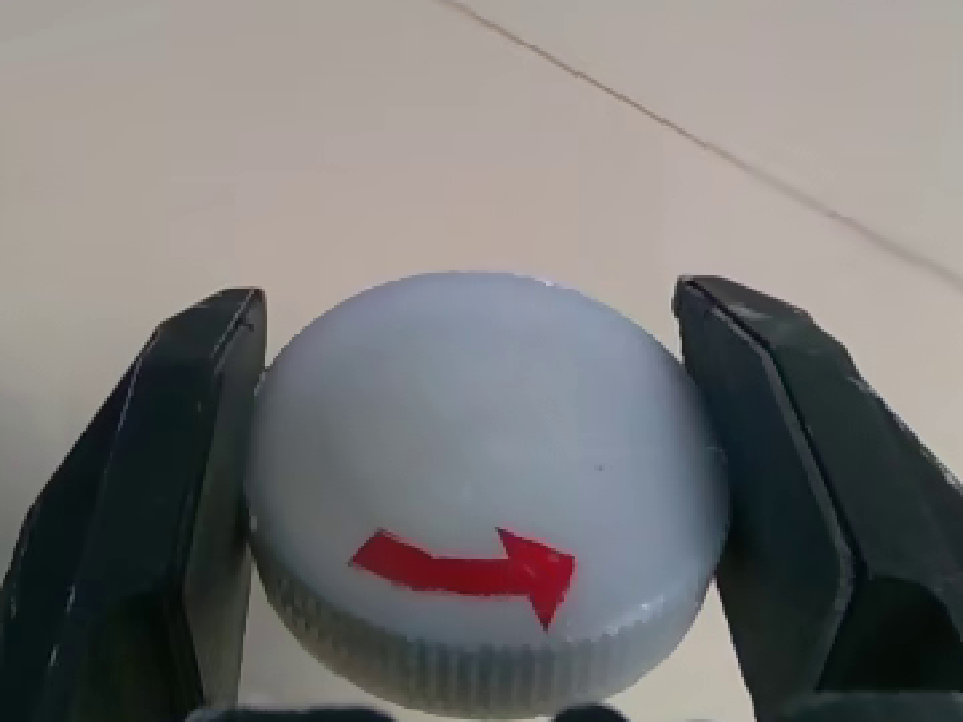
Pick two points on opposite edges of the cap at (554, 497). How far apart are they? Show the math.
Actual span ≈ 4.9 cm
Endpoints: (247, 497), (726, 497)
Apparent span = 726 − 247 = 479 px
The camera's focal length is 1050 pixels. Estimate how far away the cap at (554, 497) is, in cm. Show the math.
Distance from the camera = focal length × actual span / apparent span = 1050 × 4.9 / 479 = 10.7 cm
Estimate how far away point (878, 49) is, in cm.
62.6
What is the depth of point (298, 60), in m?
0.60
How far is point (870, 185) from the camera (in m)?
0.52
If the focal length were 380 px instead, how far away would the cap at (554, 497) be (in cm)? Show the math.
Distance from the camera = focal length × actual span / apparent span = 380 × 4.9 / 479 = 3.9 cm
